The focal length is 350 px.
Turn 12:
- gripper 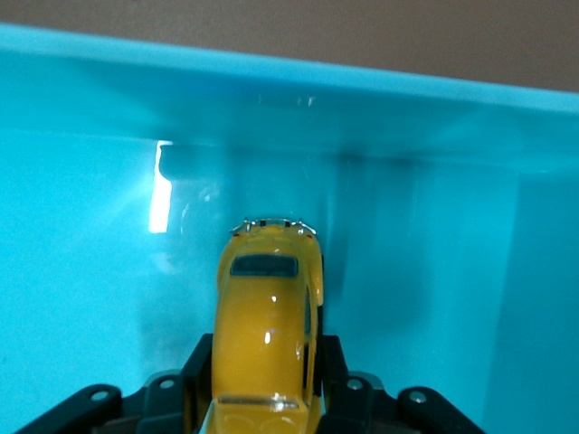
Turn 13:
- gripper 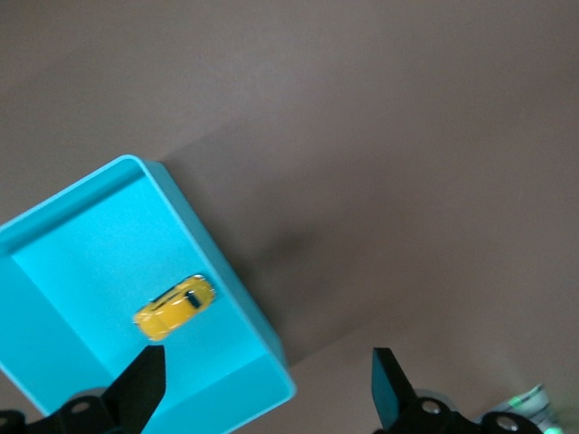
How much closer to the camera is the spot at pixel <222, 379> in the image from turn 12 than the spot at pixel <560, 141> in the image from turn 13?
35.1 centimetres
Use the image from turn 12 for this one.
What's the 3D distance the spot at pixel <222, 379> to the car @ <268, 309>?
2.9 centimetres
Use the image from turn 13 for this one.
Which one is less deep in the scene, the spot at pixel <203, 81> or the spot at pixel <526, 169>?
the spot at pixel <203, 81>
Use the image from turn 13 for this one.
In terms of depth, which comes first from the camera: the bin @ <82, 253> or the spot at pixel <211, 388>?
the bin @ <82, 253>
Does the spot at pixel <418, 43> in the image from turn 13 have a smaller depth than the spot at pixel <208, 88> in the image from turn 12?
no
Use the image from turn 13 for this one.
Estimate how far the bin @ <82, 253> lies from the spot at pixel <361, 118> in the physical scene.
38.4 centimetres
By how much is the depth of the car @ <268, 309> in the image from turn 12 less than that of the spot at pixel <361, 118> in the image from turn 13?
30.9 centimetres
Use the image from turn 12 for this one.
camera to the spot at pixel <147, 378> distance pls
17.3 centimetres
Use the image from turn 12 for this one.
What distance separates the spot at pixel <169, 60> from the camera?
6.3 centimetres
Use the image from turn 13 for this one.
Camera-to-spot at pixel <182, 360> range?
48.0 centimetres
